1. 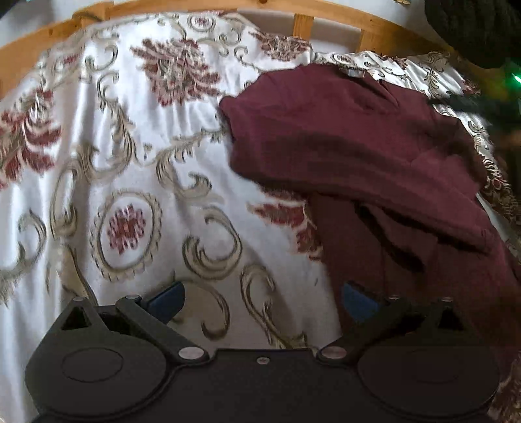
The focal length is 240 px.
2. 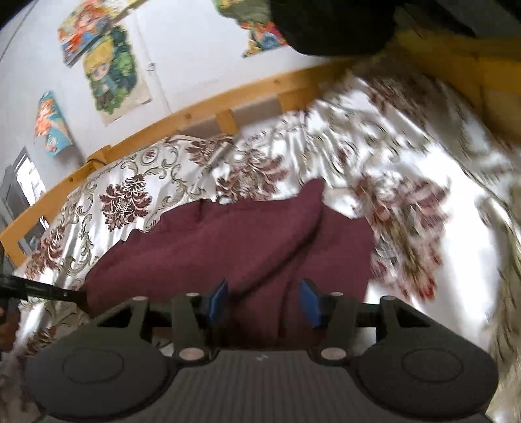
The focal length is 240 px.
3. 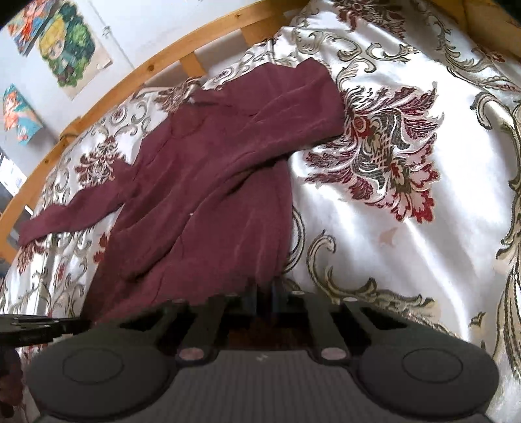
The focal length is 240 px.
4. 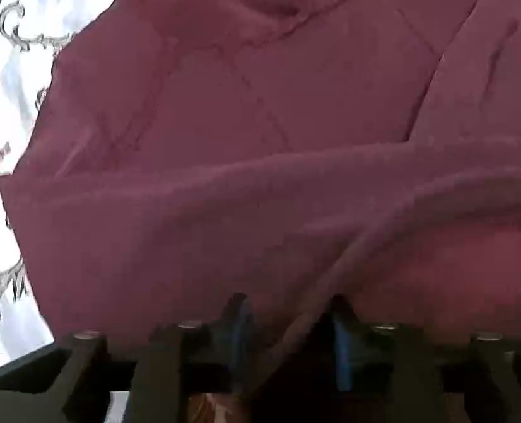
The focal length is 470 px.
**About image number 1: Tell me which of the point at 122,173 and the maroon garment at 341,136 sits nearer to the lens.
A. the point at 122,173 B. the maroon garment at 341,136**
A

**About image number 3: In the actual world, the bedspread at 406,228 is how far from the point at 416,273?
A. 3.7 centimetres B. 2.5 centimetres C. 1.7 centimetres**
A

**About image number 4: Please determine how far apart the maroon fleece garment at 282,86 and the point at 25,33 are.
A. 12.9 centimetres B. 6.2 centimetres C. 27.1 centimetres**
C

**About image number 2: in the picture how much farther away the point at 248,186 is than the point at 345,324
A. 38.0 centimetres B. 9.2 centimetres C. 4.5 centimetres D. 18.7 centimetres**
A

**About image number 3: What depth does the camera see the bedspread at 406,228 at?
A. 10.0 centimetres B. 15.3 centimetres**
B

